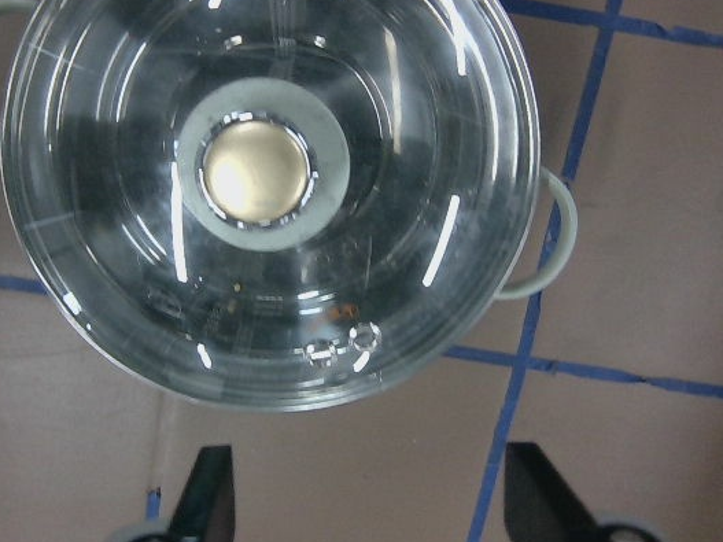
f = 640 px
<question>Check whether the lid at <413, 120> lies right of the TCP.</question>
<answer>yes</answer>
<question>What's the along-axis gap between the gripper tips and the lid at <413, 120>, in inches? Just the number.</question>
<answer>6.3</answer>
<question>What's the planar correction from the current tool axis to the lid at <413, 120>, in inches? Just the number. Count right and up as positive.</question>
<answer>1.3, 3.9</answer>
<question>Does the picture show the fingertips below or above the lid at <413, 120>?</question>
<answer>below</answer>
